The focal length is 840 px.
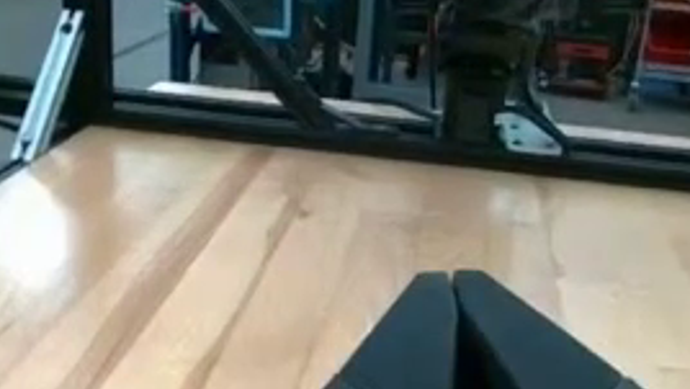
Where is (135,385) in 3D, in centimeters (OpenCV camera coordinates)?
(-10.1, 9.2, 40.8)

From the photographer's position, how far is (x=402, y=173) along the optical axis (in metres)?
0.722

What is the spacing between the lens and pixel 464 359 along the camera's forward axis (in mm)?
86

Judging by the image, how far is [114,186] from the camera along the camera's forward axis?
0.650 m

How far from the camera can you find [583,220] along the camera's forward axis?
647 millimetres

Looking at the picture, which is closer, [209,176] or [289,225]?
[289,225]

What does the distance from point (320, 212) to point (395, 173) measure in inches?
4.56

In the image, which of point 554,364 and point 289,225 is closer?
point 554,364

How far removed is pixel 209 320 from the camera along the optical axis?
1.534 feet

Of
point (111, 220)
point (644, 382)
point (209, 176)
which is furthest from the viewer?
point (209, 176)

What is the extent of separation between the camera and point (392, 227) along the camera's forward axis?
0.610 meters

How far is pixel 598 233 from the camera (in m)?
0.627

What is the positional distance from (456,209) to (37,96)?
371 millimetres

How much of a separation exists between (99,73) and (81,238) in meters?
0.269

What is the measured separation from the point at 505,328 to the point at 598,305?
1.505 ft

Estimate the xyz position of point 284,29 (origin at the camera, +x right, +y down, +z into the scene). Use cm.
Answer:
(-19.8, -54.7, 275.4)

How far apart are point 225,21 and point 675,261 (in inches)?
16.60

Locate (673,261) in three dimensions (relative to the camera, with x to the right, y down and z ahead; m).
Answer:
(0.232, 0.047, 0.585)

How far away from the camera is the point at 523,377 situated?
0.075 metres

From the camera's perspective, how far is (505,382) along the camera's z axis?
77 mm

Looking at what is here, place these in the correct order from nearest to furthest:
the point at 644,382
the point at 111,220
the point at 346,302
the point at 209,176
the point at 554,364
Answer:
the point at 554,364 → the point at 644,382 → the point at 346,302 → the point at 111,220 → the point at 209,176

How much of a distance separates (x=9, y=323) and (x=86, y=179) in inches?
8.82

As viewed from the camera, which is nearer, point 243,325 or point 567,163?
point 243,325
